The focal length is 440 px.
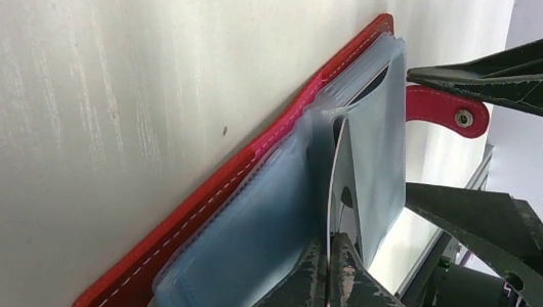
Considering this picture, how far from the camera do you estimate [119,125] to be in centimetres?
9.0

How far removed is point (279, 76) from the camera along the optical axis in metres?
0.130

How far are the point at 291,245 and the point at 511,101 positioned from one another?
0.111m

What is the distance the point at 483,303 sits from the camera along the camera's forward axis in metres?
0.339

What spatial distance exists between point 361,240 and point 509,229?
3.42 inches

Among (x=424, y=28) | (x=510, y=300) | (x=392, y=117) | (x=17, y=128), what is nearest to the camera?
(x=17, y=128)

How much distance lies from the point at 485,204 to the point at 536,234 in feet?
0.100

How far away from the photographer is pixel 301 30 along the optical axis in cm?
13.4

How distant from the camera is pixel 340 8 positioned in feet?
0.496

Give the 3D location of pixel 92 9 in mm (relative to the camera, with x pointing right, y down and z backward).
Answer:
(-29, -24, -81)

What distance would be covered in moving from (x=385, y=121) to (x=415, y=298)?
0.730 feet

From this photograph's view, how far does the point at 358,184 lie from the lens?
0.526 feet

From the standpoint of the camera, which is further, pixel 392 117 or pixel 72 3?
pixel 392 117

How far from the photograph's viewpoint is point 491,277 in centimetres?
35.4

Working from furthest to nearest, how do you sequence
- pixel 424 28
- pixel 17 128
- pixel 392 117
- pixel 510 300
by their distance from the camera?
pixel 510 300
pixel 424 28
pixel 392 117
pixel 17 128

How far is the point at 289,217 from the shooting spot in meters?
0.132

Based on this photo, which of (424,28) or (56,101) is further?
(424,28)

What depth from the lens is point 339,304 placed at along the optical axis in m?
0.083

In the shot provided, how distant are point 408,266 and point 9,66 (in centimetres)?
30.4

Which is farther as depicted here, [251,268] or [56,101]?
[251,268]

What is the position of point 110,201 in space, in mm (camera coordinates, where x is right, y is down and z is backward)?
(-31, 10, -91)

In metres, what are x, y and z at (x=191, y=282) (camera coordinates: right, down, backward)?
(-0.018, 0.029, -0.100)

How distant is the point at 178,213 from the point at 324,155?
0.055 meters
